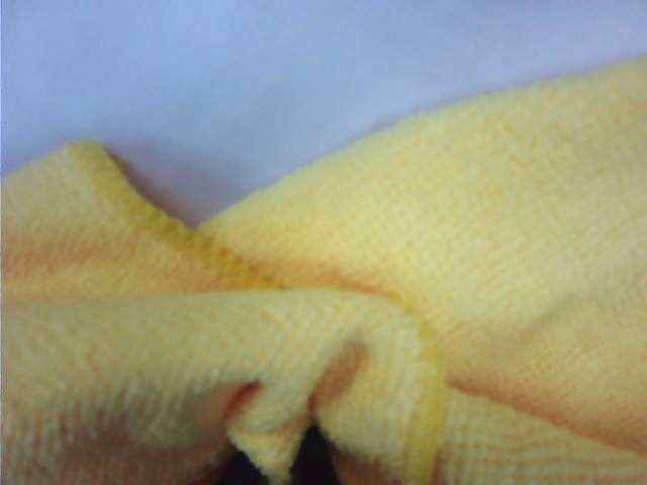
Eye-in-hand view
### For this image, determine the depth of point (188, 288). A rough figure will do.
3 inches

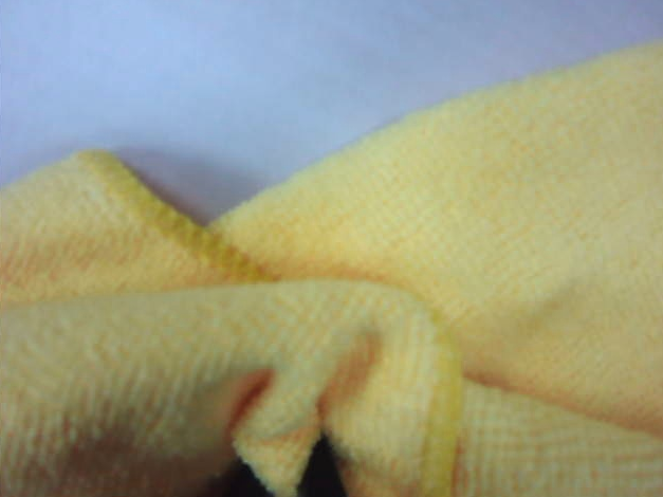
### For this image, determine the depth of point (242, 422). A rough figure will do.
3 inches

